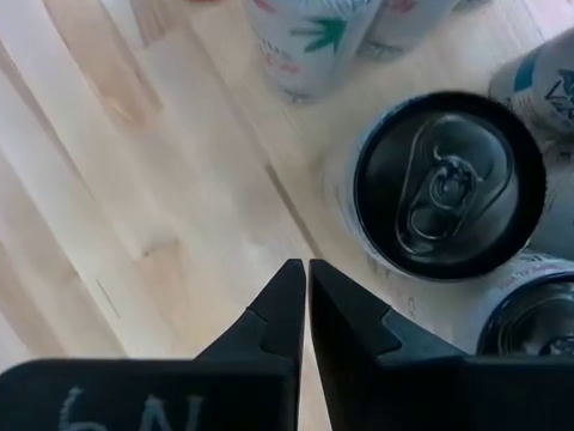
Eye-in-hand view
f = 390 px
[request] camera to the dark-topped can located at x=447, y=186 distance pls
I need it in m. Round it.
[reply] Approx. 0.11 m.
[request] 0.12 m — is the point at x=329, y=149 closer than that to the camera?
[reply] Nope.
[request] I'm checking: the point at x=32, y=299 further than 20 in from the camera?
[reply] Nope.
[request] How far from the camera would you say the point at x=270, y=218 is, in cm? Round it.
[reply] Approx. 31 cm.
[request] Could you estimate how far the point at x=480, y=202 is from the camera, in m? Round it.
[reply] Approx. 0.11 m.
